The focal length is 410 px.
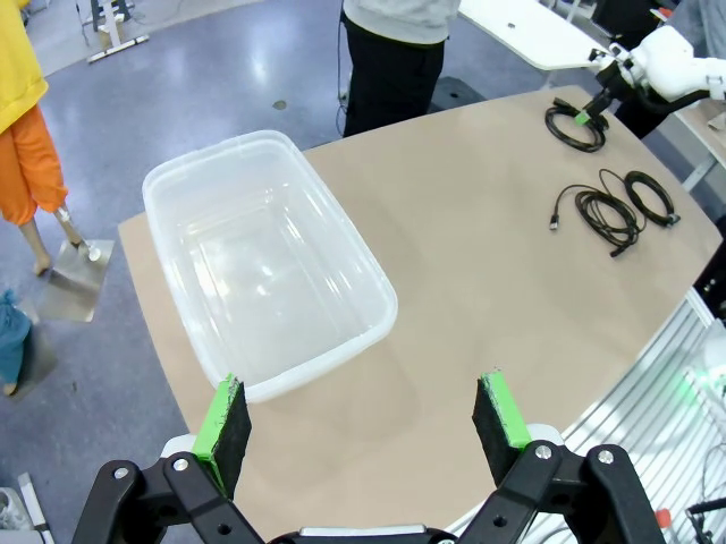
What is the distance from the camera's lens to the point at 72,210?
1614 mm

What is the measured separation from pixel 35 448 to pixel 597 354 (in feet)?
5.58

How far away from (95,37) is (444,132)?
10.816 feet

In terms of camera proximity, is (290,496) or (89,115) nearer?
(290,496)

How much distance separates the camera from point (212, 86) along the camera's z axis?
7.037 feet

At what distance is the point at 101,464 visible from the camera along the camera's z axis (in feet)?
3.60

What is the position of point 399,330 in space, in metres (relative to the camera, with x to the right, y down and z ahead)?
(0.050, 0.065, 0.538)

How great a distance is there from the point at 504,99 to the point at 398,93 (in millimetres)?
262

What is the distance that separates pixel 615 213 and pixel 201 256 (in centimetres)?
76.5

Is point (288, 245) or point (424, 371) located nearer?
point (424, 371)

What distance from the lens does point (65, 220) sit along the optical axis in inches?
51.56

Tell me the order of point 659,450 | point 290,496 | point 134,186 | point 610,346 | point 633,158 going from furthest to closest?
point 134,186 → point 633,158 → point 659,450 → point 610,346 → point 290,496

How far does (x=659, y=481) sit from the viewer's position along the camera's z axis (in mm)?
594

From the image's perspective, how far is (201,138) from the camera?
191.8 cm

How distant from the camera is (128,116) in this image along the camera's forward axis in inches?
77.57

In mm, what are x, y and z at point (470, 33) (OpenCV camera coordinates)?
(849, -1940, 2751)

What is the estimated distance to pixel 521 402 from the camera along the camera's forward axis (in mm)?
505
